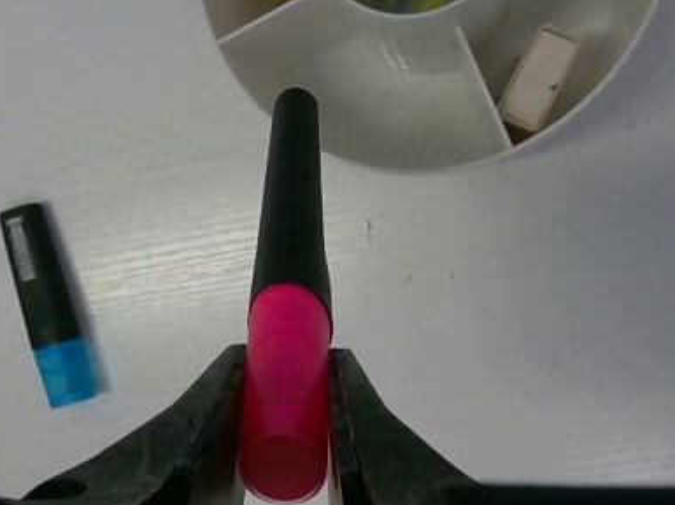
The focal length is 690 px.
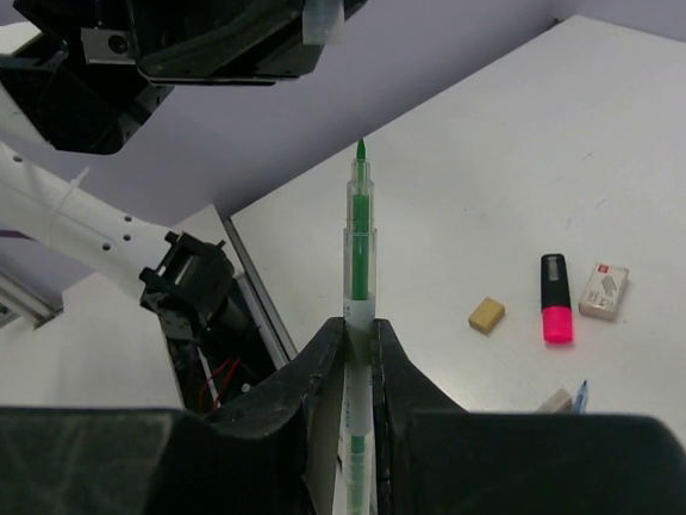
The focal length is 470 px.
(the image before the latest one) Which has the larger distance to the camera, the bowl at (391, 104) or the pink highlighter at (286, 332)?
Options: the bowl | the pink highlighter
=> the bowl
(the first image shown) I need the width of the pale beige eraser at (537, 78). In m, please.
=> 0.015 m
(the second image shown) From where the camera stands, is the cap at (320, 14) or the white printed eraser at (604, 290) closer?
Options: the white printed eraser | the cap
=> the cap
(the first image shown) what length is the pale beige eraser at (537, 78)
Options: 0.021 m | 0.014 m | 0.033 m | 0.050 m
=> 0.033 m
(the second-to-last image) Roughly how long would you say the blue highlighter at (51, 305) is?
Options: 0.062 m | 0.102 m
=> 0.102 m
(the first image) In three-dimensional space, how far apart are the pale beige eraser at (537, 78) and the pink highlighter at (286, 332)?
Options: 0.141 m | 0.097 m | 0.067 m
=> 0.141 m
